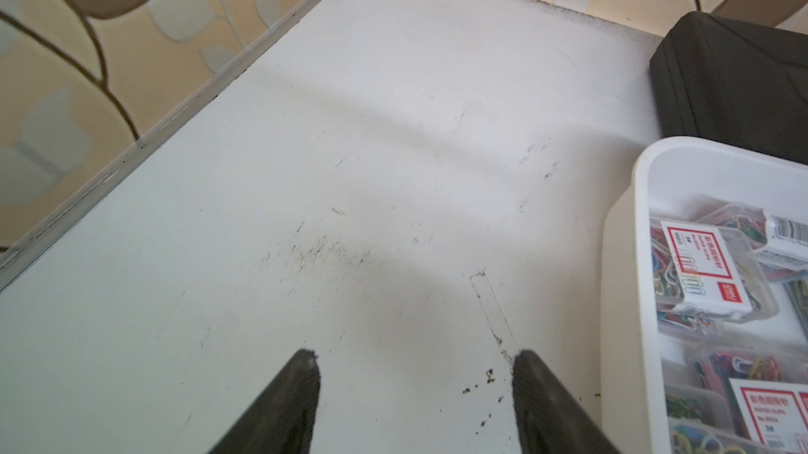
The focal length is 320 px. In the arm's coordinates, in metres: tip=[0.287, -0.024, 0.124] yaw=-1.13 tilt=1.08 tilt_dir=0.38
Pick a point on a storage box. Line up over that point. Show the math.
Storage box: at (692, 173)
Where the gripper would land: (396, 397)
Gap right in the picture ≈ 0.199 m
Gap up in the picture ≈ 0.122 m
Picture right, in the arm's axes = (cos(yaw), sin(yaw)) = (cos(-1.13), sin(-1.13)) = (0.427, -0.904)
Picture up, in the arm's axes = (-sin(yaw), cos(yaw)) = (0.904, 0.427)
Move = gap right * picture right + gap up * picture up = 0.199 * (0.427, -0.904) + 0.122 * (0.904, 0.427) = (0.195, -0.128) m
Target = tip + move = (0.287, -0.024) + (0.195, -0.128) = (0.482, -0.152) m
Length of the move = sqrt(0.195^2 + (-0.128)^2) = 0.233 m
Lined up to begin with (within 0.02 m)? 0.233 >= 0.02, so no
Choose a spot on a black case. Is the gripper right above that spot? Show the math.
Black case: at (759, 88)
Where the gripper would land: (396, 397)
Gap right in the picture ≈ 0.286 m
Gap up in the picture ≈ 0.198 m
Picture right, in the arm's axes = (cos(yaw), sin(yaw)) = (cos(-1.13), sin(-1.13)) = (0.427, -0.904)
Picture up, in the arm's axes = (-sin(yaw), cos(yaw)) = (0.904, 0.427)
Move = gap right * picture right + gap up * picture up = 0.286 * (0.427, -0.904) + 0.198 * (0.904, 0.427) = (0.301, -0.174) m
Target = tip + move = (0.287, -0.024) + (0.301, -0.174) = (0.588, -0.198) m
Length of the move = sqrt(0.301^2 + (-0.174)^2) = 0.348 m
Lined up (within 0.02 m)? 0.348 >= 0.02, so no
